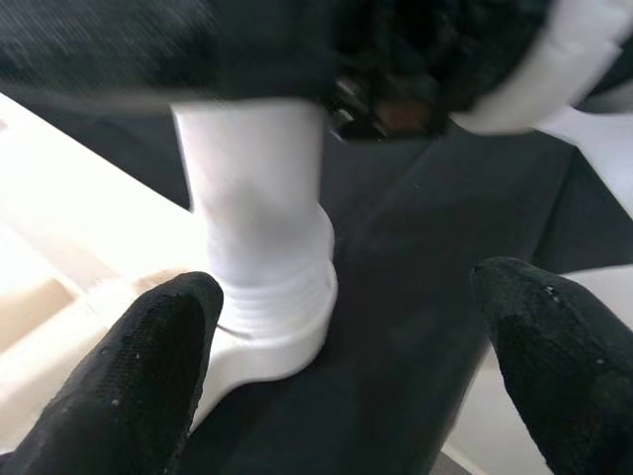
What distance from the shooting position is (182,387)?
0.252ft

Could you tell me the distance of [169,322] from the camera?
76mm

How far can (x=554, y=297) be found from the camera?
76 mm

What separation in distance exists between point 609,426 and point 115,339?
80 mm

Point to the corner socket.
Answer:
(267, 316)

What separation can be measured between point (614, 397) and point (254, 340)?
0.139 m

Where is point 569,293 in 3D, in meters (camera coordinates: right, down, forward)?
(0.046, 0.011, 0.076)

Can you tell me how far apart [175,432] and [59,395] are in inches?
0.83

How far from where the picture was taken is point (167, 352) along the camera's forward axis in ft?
0.240

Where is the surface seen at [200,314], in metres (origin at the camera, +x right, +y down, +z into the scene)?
(-0.027, 0.017, 0.089)

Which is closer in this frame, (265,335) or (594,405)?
(594,405)

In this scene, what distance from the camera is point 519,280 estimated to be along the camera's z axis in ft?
0.282

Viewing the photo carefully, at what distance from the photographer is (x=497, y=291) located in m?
0.090

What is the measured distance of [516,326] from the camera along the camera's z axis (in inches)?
3.21

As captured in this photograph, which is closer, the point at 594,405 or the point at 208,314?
the point at 594,405

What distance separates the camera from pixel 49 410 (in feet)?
0.197

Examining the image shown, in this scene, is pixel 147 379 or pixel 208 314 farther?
pixel 208 314
